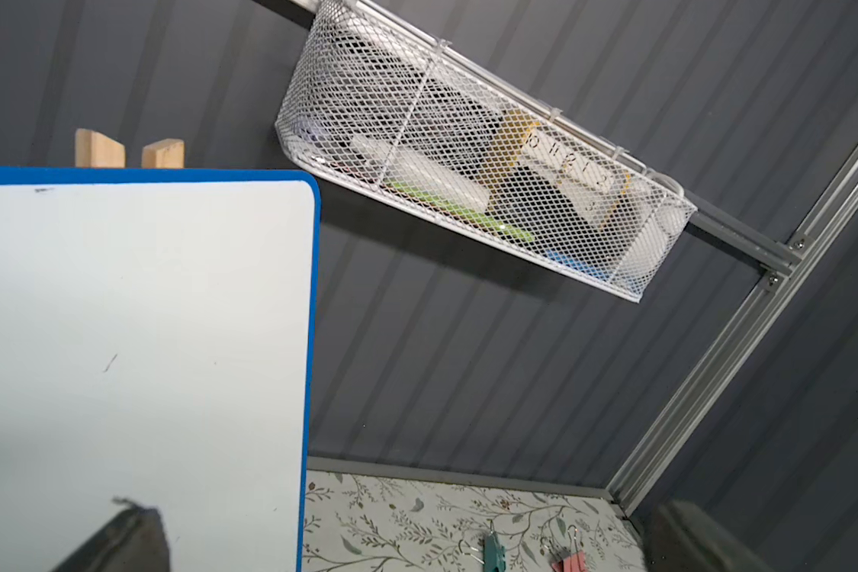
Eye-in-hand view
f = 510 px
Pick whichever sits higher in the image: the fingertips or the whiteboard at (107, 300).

The whiteboard at (107, 300)

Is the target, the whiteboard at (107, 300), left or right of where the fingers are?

Left

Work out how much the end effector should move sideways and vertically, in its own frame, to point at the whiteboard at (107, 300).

Left 12.1 cm; down 2.9 cm

